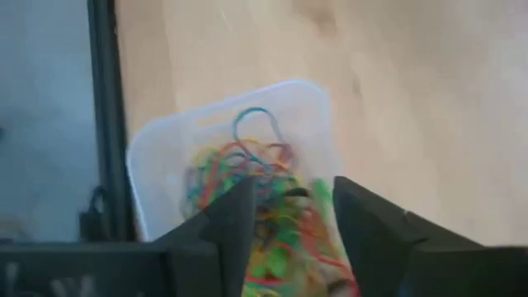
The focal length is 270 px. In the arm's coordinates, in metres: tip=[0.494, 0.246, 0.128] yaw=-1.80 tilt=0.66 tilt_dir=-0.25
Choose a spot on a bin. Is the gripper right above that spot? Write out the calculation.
Bin: pixel (149, 157)
Going straight down, the gripper lands at: (274, 212)
Gap right in the picture ≈ -0.111 m
Gap up in the picture ≈ 0.048 m
Picture right, in the arm's axes = (cos(yaw), sin(yaw)) = (cos(-1.80), sin(-1.80)) = (-0.227, -0.974)
Picture up, in the arm's axes = (-sin(yaw), cos(yaw)) = (0.974, -0.227)
Move = gap right × picture right + gap up × picture up = -0.111 × (-0.227, -0.974) + 0.048 × (0.974, -0.227) = (0.072, 0.097) m
Target = tip + move = (0.494, 0.246) + (0.072, 0.097) = (0.566, 0.343) m
Length of the move = √(0.072² + 0.097²) = 0.121 m
Lined up (within 0.02 m)? 0.121 ≥ 0.02, so no
